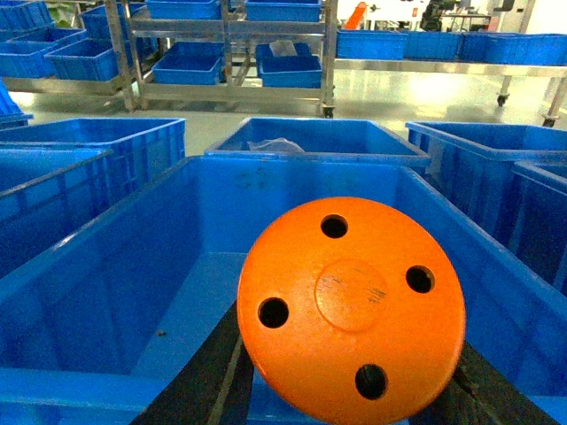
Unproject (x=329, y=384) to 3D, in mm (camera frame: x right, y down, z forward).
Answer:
(7, 29, 63)

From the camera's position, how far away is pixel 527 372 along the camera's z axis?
21.4 cm

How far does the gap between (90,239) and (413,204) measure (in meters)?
0.35

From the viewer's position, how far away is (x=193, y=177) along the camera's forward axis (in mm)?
503

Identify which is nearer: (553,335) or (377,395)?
(377,395)

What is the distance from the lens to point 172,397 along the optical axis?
63 mm

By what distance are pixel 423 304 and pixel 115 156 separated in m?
0.63

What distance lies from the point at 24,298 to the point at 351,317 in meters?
0.21

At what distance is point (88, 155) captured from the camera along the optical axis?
21.89 inches

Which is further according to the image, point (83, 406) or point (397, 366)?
point (83, 406)

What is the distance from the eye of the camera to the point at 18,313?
19.6 centimetres

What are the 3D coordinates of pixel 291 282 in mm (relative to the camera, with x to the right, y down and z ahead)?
(0, 12, 68)

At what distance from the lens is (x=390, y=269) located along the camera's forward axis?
0.07 m

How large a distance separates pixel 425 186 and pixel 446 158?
1.113ft

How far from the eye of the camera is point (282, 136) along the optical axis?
954 millimetres

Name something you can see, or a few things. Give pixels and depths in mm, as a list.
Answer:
- orange cap (350,305): 65 mm

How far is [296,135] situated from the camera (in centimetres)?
95.4

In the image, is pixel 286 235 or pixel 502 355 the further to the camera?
pixel 502 355
